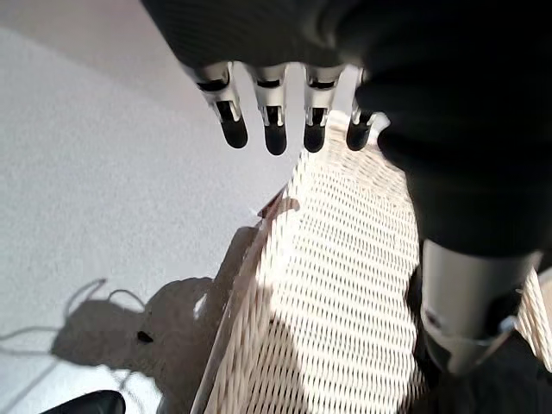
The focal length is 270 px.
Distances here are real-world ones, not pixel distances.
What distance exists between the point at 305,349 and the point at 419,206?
0.20 metres

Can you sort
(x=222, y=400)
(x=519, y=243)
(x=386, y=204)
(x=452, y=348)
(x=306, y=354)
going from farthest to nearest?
(x=386, y=204)
(x=306, y=354)
(x=222, y=400)
(x=452, y=348)
(x=519, y=243)

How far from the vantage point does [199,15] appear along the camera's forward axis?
0.07 meters

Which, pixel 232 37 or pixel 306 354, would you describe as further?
pixel 306 354

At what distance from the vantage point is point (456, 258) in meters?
0.06

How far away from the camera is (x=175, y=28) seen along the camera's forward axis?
70 millimetres

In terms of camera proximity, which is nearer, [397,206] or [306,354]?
[306,354]

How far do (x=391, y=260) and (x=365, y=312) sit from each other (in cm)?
7.2

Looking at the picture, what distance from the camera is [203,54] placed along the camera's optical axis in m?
0.08

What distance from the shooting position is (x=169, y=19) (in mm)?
67

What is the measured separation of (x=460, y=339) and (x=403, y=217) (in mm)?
290

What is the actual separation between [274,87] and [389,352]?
258 mm

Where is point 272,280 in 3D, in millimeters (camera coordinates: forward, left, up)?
(224, 8, -48)

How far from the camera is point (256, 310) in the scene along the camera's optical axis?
8.02 inches

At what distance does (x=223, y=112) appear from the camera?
135 mm

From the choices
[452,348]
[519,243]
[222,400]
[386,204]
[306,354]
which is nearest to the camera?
[519,243]

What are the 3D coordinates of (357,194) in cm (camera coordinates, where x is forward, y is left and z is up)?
(32.5, -9.1, 3.4)

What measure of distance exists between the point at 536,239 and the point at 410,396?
26.6cm

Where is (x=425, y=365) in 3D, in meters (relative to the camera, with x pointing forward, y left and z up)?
(0.272, -0.144, -0.143)

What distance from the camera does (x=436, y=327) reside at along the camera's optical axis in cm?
7.5

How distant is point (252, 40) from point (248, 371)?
0.19 meters

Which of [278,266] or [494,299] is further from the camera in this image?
[278,266]

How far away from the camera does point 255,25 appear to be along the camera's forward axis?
0.07m
